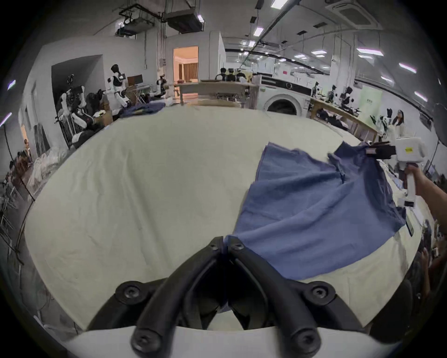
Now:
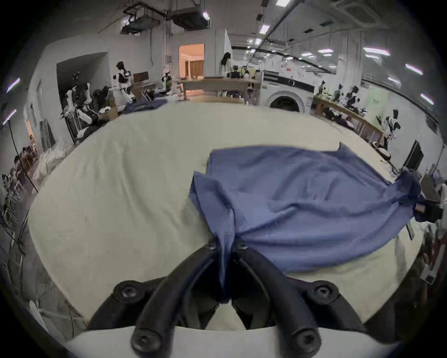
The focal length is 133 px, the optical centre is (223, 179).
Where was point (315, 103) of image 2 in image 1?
[311, 105]
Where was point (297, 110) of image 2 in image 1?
[295, 112]
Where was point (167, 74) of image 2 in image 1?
[162, 77]
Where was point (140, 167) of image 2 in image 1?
[145, 175]
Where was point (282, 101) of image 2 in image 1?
[279, 104]
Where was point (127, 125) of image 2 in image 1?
[126, 129]
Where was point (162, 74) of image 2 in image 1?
[156, 77]
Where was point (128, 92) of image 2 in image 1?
[123, 96]
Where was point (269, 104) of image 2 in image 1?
[267, 107]
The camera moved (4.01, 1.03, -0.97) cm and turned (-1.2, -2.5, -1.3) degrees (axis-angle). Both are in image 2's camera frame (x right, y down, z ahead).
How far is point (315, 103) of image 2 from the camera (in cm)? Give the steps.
In image 1: (311, 105)
Lens distortion: too large to triangulate
Depth by eye ~ 108.5 cm
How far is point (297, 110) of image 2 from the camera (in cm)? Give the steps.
In image 1: (295, 112)
Lens distortion: too large to triangulate
Depth by eye ~ 117.5 cm
